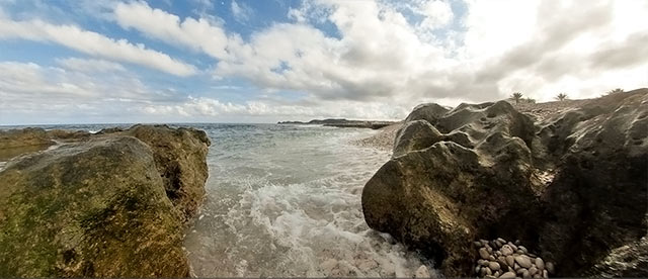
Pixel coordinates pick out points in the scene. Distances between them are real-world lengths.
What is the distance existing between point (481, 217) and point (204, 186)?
882cm

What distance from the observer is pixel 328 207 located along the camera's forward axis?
29.9 ft

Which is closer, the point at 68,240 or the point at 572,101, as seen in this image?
the point at 68,240

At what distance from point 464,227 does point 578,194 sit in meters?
2.06

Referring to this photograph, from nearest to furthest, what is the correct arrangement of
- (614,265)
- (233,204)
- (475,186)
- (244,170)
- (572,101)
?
(614,265) → (475,186) → (233,204) → (244,170) → (572,101)

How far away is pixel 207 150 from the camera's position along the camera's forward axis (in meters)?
12.0

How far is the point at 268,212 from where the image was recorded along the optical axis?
8.93 m

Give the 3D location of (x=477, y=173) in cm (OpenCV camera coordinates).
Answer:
(348, 77, 655)

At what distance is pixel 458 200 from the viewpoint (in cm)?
630

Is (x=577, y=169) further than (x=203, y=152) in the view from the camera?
No

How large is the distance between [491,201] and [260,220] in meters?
5.88

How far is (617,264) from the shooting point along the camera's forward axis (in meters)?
4.12

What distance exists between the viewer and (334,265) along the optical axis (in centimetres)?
573

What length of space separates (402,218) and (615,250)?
3265 mm

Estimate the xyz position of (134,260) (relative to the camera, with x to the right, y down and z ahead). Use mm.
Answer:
(-3008, 1917, 4578)

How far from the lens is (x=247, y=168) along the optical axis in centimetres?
1662

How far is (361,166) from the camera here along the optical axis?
51.4ft

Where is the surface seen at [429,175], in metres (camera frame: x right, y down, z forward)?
(2.42, 0.82, 6.62)

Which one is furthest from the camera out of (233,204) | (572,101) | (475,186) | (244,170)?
(572,101)

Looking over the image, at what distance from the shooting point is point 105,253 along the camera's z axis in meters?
4.37

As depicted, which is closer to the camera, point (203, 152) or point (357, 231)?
point (357, 231)

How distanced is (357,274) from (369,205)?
181cm

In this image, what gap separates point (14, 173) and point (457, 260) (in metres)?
7.57
